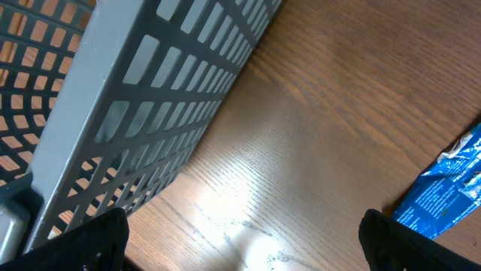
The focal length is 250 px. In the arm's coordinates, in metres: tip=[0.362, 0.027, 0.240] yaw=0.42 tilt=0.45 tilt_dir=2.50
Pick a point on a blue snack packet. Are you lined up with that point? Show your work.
Blue snack packet: at (443, 198)
Spot straight below the gripper: (283, 147)
Error right in the picture ≈ 0.183 m
Error up in the picture ≈ -0.048 m
Picture right, in the arm's axes = (cos(yaw), sin(yaw)) = (cos(0.42), sin(0.42)) = (0.913, 0.408)
Picture up, in the arm's axes = (-sin(yaw), cos(yaw)) = (-0.408, 0.913)
Move = error right × picture right + error up × picture up = 0.183 × (0.913, 0.408) + (-0.048) × (-0.408, 0.913) = (0.187, 0.031) m
Goal = tip + move = (0.362, 0.027) + (0.187, 0.031) = (0.549, 0.058) m
Distance to move = √(0.187² + 0.031²) = 0.190 m
Lined up (within 0.02 m)? 0.190 ≥ 0.02, so no
